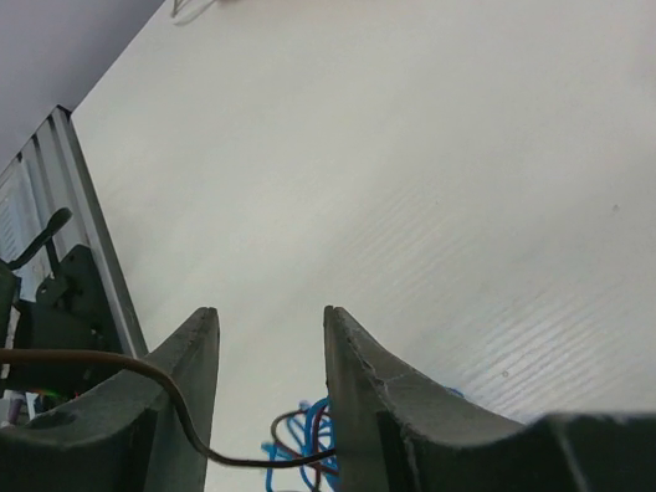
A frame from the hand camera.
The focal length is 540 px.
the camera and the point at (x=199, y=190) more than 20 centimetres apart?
Yep.

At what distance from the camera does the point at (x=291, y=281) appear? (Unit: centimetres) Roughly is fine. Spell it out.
Thirty-two centimetres.

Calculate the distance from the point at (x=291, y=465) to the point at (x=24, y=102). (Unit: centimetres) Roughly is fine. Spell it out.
Fifty centimetres.

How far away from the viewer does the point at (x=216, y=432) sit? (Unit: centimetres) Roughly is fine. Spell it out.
Thirty-two centimetres.

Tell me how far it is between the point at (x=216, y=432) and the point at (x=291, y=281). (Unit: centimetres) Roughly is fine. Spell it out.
Ten centimetres.

